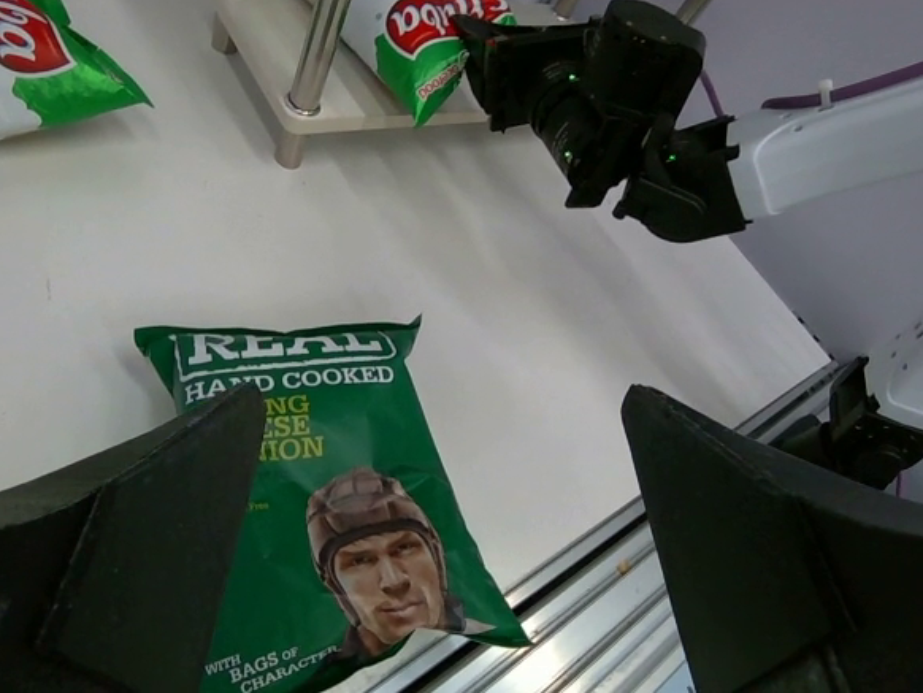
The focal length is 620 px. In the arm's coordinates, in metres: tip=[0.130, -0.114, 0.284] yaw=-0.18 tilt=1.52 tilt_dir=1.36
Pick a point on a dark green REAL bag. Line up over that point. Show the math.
Dark green REAL bag: pixel (356, 554)
Spot straight below the gripper: (278, 593)
Error right in the picture: about 0.037 m
Error up in the picture: about 0.023 m
Picture right, in the arm's axes = (cos(yaw), sin(yaw)) = (cos(-0.18), sin(-0.18)) = (0.984, -0.179)
Picture up, in the arm's axes = (-sin(yaw), cos(yaw)) = (0.179, 0.984)
Move = error right * picture right + error up * picture up = 0.037 * (0.984, -0.179) + 0.023 * (0.179, 0.984) = (0.041, 0.016) m
New position = tip + move = (0.130, -0.114) + (0.041, 0.016) = (0.171, -0.098) m
Length of the move = sqrt(0.041^2 + 0.016^2) = 0.044 m
Lined up before moving (within 0.02 m)? 0.044 >= 0.02, so no
